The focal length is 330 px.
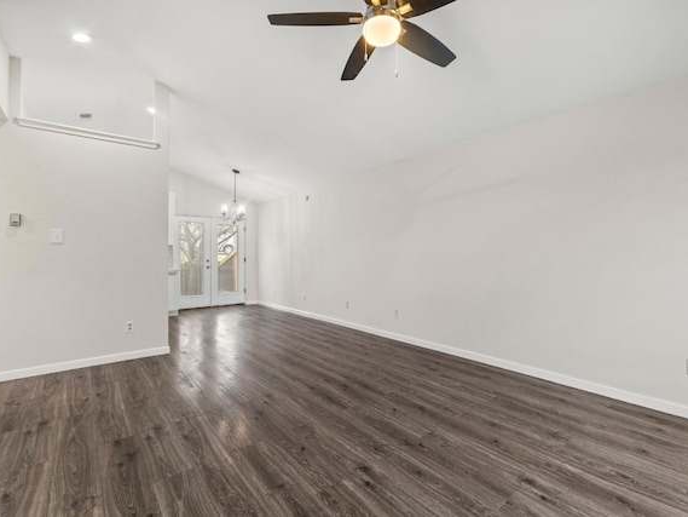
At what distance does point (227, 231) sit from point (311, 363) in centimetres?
565

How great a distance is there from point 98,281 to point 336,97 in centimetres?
334

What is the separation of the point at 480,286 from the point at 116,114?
5749 millimetres

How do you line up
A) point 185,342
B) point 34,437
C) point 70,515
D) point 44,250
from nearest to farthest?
point 70,515
point 34,437
point 44,250
point 185,342

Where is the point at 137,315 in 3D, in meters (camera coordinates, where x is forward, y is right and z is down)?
(4.01, -2.44, 0.67)

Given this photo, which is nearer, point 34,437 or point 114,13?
point 34,437

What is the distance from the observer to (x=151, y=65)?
147 inches

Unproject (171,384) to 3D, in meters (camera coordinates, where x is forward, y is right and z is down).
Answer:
(3.15, -1.61, 1.18)

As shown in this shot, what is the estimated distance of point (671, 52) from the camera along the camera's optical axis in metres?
2.28

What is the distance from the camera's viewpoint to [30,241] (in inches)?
136

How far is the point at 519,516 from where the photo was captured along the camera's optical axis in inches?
59.2

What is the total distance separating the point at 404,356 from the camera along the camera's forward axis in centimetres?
396

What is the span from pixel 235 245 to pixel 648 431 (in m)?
8.13

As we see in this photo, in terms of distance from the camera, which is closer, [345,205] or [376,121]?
[376,121]

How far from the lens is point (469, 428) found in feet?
7.52

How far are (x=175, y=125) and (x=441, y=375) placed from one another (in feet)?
17.4

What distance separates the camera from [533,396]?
2797mm

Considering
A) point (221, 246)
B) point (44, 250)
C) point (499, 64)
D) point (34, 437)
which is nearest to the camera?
point (34, 437)

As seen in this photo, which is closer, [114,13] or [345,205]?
[114,13]

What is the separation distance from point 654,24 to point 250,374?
4238 millimetres

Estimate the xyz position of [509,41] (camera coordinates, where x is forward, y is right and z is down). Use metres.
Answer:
(2.49, 1.28, -1.66)

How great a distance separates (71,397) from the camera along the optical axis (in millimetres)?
2892

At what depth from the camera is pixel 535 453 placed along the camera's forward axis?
1983 millimetres
